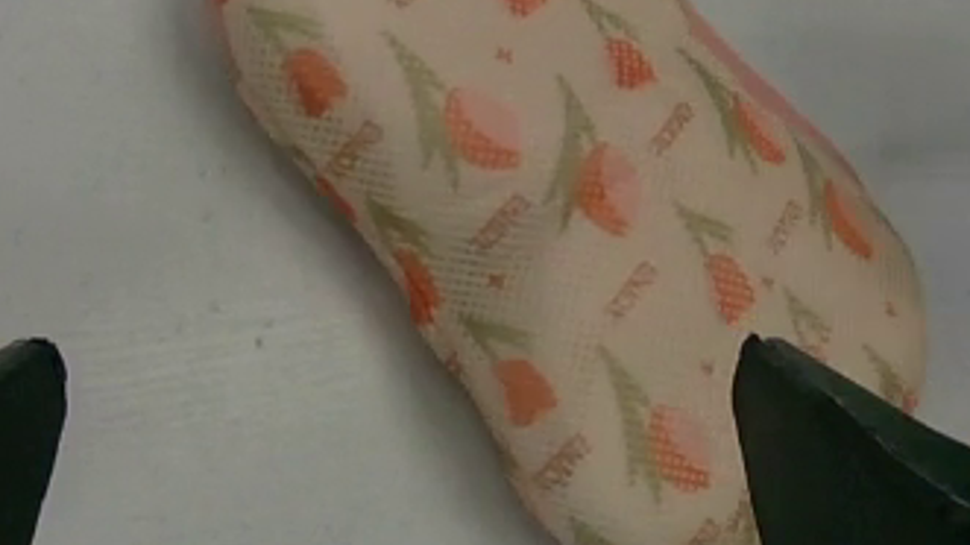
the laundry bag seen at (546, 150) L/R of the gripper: Right.
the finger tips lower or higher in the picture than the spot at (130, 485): Higher.
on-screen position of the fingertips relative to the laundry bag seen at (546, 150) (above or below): Below.
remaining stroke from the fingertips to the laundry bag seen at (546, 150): 6.3 inches.
